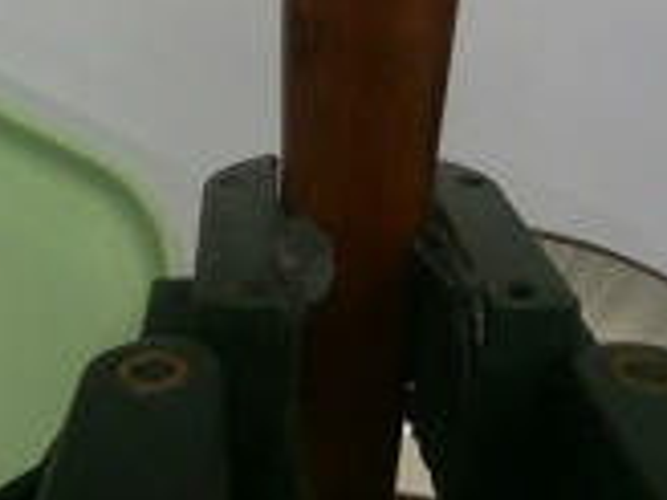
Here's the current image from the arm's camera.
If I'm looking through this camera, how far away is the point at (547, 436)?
3.2 in
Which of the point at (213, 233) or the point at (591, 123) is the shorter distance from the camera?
The point at (213, 233)
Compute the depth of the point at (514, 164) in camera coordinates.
8.8 in
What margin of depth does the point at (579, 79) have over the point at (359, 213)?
5.6 in
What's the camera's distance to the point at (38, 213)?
8.1 in
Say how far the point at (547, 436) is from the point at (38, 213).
6.1 in
